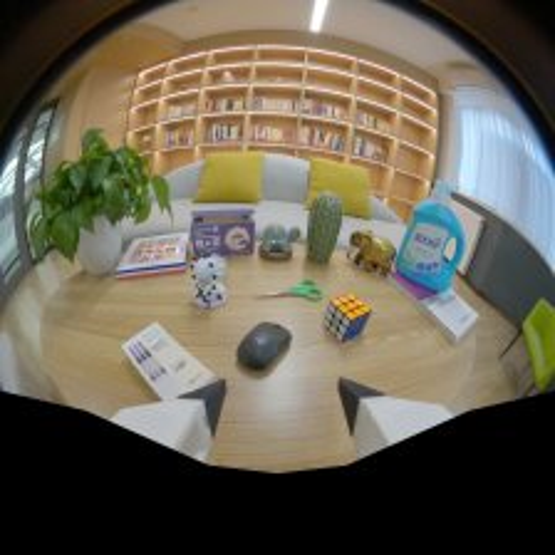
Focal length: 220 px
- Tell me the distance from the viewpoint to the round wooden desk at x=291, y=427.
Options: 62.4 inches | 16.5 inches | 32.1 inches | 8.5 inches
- 8.5 inches
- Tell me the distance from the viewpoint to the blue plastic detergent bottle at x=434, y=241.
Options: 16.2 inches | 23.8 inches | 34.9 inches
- 16.2 inches
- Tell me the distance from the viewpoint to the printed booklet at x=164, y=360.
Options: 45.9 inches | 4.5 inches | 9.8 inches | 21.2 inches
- 9.8 inches
